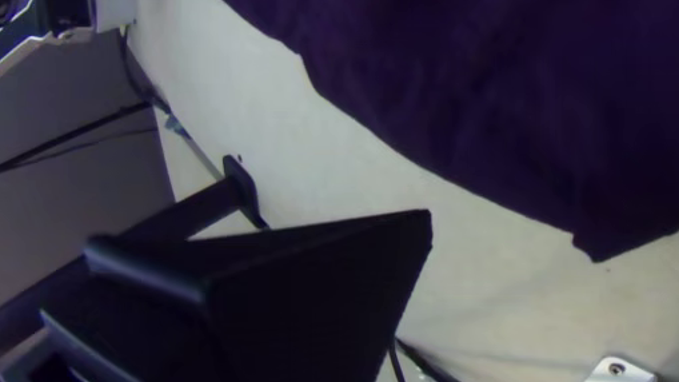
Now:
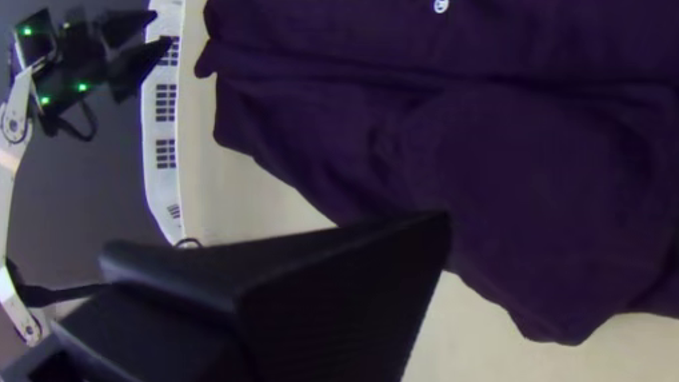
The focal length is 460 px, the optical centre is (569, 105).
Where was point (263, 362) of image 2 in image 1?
on the gripper
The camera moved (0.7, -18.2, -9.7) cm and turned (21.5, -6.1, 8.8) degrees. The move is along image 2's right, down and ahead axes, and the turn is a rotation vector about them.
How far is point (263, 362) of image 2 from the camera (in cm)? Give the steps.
Same point in image 1: it moves with the camera, so can't triangulate
Estimated depth ~ 4.4 cm
